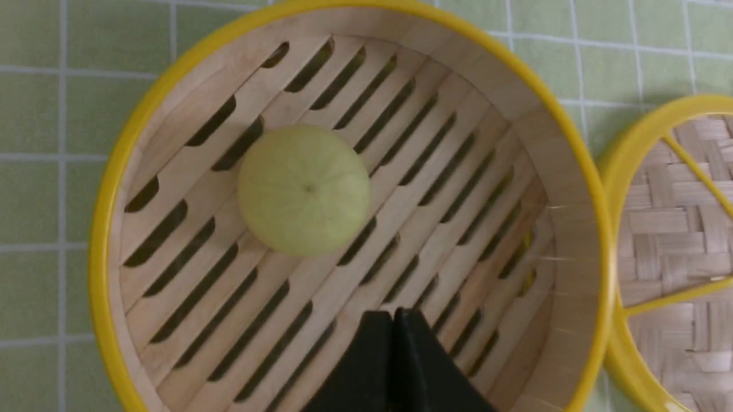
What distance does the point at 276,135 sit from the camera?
22.9cm

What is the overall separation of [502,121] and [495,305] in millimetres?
95

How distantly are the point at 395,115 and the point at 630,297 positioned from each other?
0.588 ft

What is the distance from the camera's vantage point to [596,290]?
0.805 feet

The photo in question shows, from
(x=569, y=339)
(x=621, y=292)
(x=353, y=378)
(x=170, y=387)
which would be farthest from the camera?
(x=621, y=292)

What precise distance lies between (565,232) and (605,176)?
6.7cm

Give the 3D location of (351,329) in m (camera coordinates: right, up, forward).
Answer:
(-0.008, -0.056, 0.245)

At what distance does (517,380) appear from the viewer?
0.827 feet

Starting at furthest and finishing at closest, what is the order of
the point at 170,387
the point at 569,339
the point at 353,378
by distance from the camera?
1. the point at 569,339
2. the point at 170,387
3. the point at 353,378

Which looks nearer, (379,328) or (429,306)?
(379,328)

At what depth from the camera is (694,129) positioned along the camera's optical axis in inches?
12.63

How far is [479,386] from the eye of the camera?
257 millimetres

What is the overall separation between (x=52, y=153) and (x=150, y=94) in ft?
0.254

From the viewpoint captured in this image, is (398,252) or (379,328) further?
(398,252)

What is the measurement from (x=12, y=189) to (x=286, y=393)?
0.502 feet

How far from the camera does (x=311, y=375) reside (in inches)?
9.38

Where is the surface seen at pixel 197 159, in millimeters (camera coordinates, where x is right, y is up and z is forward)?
(-76, 23, 228)

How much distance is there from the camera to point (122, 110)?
0.251 meters

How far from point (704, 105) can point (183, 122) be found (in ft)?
1.022

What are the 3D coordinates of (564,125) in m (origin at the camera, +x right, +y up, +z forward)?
(0.095, 0.042, 0.252)

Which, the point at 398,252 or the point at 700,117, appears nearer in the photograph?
the point at 398,252

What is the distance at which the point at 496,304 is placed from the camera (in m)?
0.267

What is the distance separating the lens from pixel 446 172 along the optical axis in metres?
0.272
